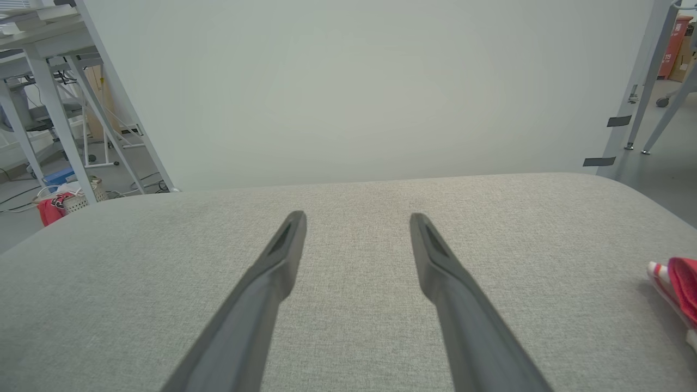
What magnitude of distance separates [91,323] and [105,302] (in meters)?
0.025

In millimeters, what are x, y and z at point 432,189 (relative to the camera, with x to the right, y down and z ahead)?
(133, -8, 418)

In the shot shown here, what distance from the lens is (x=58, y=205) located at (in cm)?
119.3

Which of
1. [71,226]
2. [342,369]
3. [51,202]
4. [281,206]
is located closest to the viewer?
[342,369]

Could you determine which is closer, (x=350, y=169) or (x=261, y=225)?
(x=261, y=225)

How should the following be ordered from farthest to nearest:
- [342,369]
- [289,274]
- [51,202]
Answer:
[51,202] → [342,369] → [289,274]

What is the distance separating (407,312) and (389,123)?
0.477 meters

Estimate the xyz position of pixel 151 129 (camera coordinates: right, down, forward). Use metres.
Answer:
(-0.565, -0.188, 0.751)

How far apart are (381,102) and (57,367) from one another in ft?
2.066

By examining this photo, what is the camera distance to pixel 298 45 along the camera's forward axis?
56.7cm

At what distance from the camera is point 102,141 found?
2.279 meters

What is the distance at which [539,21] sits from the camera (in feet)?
1.563

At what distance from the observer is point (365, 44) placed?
54.5cm

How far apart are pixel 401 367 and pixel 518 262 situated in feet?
0.528

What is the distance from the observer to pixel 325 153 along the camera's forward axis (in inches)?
27.33

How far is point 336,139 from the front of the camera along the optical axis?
2.190ft

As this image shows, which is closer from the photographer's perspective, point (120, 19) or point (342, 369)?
point (342, 369)

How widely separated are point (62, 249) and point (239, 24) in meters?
0.529

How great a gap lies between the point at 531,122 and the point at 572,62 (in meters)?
0.129

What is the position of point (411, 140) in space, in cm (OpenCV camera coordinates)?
(15.3, -13.0, 63.5)

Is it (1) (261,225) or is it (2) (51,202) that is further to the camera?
(2) (51,202)

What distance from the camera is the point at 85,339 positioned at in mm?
250

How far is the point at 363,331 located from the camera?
0.224 meters
